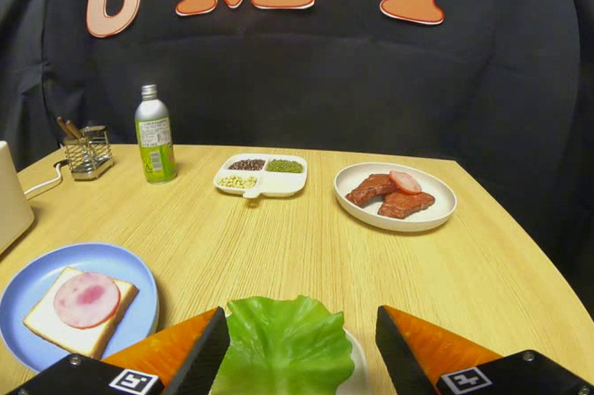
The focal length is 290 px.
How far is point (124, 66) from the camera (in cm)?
68.7
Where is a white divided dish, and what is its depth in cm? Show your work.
Position in the image: (279, 185)
Edge pixels: (216, 173), (307, 176)
Size in the image = sqrt((307 - 216)^2 + (176 - 173)^2) = 91 px
Physical size: about 16.4 cm
Distance from the camera = focal length * physical size / size in the image = 290 * 16.4 / 91 = 52.3 cm
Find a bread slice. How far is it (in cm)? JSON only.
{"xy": [81, 340], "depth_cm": 16.3}
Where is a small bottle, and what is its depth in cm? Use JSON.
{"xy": [152, 115], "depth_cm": 43.5}
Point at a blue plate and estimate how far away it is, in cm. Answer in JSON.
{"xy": [101, 257], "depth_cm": 26.8}
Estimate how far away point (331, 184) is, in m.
0.531
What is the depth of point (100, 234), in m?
0.337
